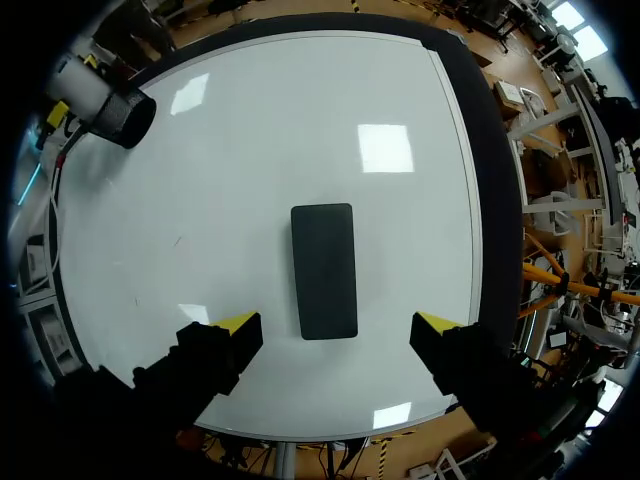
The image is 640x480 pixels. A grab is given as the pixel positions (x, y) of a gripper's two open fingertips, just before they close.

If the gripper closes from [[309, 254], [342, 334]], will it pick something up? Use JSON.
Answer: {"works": false, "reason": "finger_hits_object"}

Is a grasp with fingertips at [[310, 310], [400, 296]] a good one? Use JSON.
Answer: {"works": false, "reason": "finger_hits_object"}

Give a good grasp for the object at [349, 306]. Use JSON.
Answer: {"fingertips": [[286, 271], [362, 266]]}

